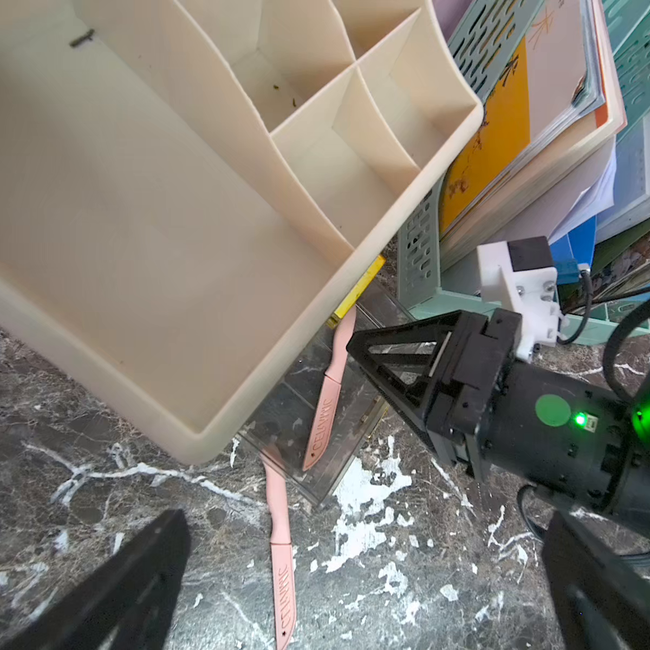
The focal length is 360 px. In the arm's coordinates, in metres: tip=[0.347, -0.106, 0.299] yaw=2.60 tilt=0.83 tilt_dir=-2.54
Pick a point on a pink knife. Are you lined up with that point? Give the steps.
Pink knife: at (317, 423)
Where the gripper would land if lowered vertically: (240, 457)
Offset right in the image: about 0.070 m
Offset up in the image: about 0.029 m
Image right, in the arm's axes = (cos(yaw), sin(yaw)) = (cos(2.60), sin(2.60)) = (-0.857, 0.516)
Image up, in the arm's axes = (-sin(yaw), cos(yaw)) = (-0.516, -0.857)
Move = offset right * image right + offset up * image up = 0.070 * (-0.857, 0.516) + 0.029 * (-0.516, -0.857) = (-0.075, 0.011) m
Target = tip + move = (0.347, -0.106) + (-0.075, 0.011) = (0.272, -0.095) m
Length of the move = sqrt((-0.075)^2 + 0.011^2) = 0.076 m
Lined up (within 0.02 m)? 0.076 >= 0.02, so no
